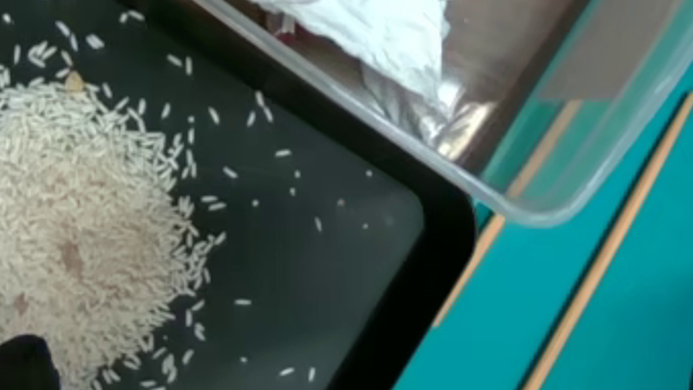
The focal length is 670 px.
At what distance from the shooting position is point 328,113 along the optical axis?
281 millimetres

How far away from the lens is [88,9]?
0.269m

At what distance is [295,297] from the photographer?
0.293m

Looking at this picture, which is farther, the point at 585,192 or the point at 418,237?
the point at 418,237

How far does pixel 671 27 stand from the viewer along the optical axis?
0.704 feet

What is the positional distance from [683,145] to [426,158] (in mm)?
179

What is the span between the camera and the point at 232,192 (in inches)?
11.18

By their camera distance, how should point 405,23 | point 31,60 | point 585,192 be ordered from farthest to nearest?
point 31,60 > point 405,23 > point 585,192

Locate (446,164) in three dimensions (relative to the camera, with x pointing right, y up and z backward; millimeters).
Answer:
(32, 10, -206)

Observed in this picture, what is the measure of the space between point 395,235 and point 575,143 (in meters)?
0.101

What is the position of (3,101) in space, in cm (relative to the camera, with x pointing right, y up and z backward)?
(-13.6, 3.8, -26.6)

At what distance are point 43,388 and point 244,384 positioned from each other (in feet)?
0.668

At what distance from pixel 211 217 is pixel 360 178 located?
66 millimetres

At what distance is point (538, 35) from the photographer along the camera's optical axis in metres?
0.301

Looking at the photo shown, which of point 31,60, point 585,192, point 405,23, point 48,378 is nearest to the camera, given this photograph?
point 48,378

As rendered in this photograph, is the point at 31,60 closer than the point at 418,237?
Yes

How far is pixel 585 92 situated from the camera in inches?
9.54

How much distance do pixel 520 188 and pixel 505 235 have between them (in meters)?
0.085

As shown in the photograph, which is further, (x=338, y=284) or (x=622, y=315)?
(x=622, y=315)

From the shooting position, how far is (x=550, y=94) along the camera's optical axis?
0.268 metres

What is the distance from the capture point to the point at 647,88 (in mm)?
210

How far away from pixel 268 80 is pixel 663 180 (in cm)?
19.5

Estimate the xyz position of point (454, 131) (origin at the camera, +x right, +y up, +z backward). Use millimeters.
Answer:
(49, 29, -295)
